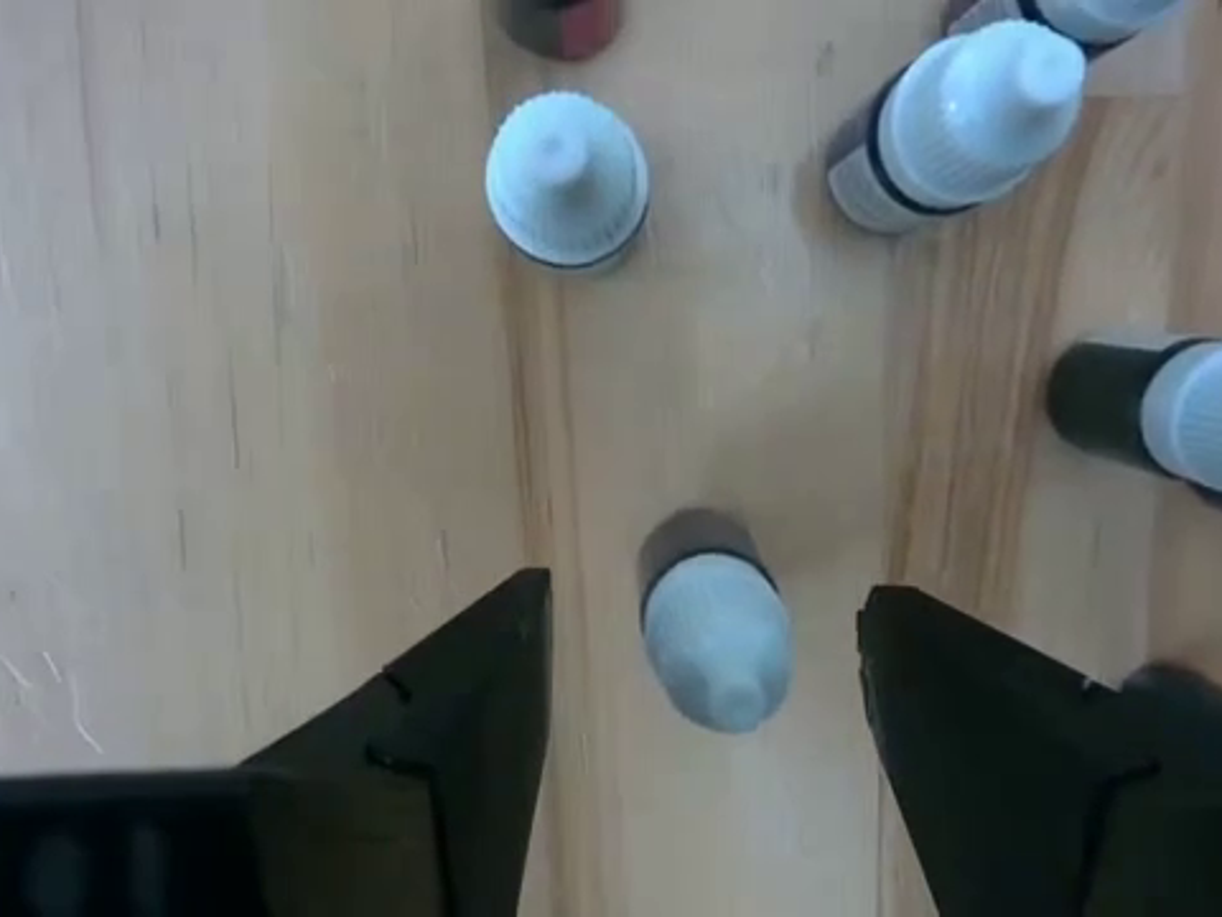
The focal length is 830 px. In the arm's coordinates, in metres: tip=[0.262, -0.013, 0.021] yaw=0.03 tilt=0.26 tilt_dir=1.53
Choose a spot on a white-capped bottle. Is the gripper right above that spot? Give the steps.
White-capped bottle: pixel (966, 123)
Going straight down, the gripper lands at: (717, 610)
Offset right in the image: about 0.022 m
Offset up in the image: about 0.055 m
Image right, in the arm's axes = (cos(yaw), sin(yaw)) = (cos(0.03), sin(0.03)) = (1.000, 0.030)
Image up, in the arm's axes = (-sin(yaw), cos(yaw)) = (-0.030, 1.000)
Move = offset right * image right + offset up * image up = 0.022 * (1.000, 0.030) + 0.055 * (-0.030, 1.000) = (0.020, 0.056) m
New position = tip + move = (0.262, -0.013) + (0.020, 0.056) = (0.282, 0.043) m
Distance to move = sqrt(0.020^2 + 0.056^2) = 0.059 m
Lined up (within 0.02 m)? 0.059 >= 0.02, so no
